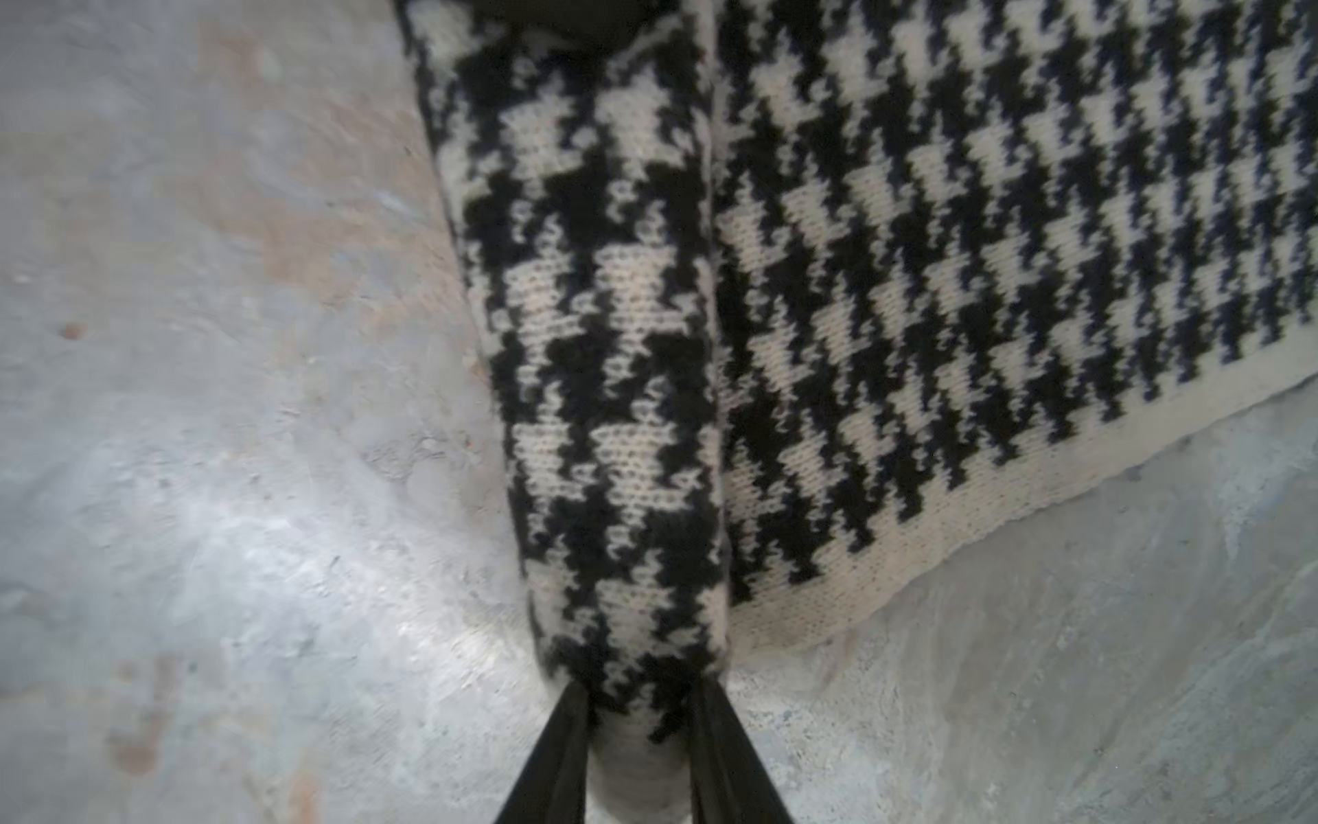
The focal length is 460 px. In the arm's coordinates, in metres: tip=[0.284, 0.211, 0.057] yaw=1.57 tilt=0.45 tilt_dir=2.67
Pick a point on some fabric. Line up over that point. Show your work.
Fabric: pixel (876, 261)
Going straight down, the gripper lands at: (642, 690)
Offset right in the image ≈ 0.075 m
Offset up in the image ≈ 0.094 m
Image right, in the arm's axes = (cos(yaw), sin(yaw)) = (cos(1.57), sin(1.57)) = (0.001, 1.000)
Image up, in the arm's axes = (-sin(yaw), cos(yaw)) = (-1.000, 0.001)
Move = offset right × image right + offset up × image up = 0.075 × (0.001, 1.000) + 0.094 × (-1.000, 0.001) = (-0.094, 0.075) m
New position = tip + move = (0.284, 0.211) + (-0.094, 0.075) = (0.190, 0.286) m
Length of the move = √((-0.094)² + 0.075²) = 0.120 m
Lined up before the move (within 0.02 m)? 0.120 ≥ 0.02, so no
